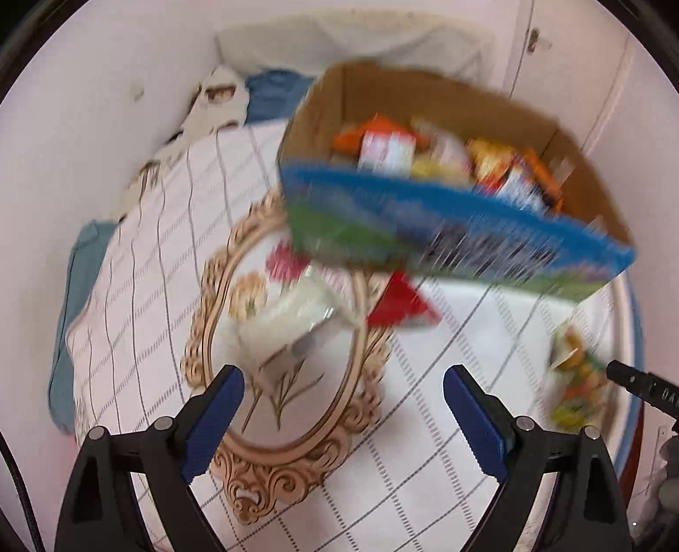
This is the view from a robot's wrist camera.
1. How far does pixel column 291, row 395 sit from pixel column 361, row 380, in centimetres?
6.3 centimeters
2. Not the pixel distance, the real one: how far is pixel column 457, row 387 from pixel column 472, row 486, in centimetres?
16.6 centimeters
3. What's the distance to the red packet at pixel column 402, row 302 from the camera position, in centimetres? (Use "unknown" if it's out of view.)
21.7 centimeters
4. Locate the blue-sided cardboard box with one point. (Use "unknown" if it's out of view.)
column 450, row 226
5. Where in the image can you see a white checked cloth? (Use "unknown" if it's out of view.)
column 428, row 475
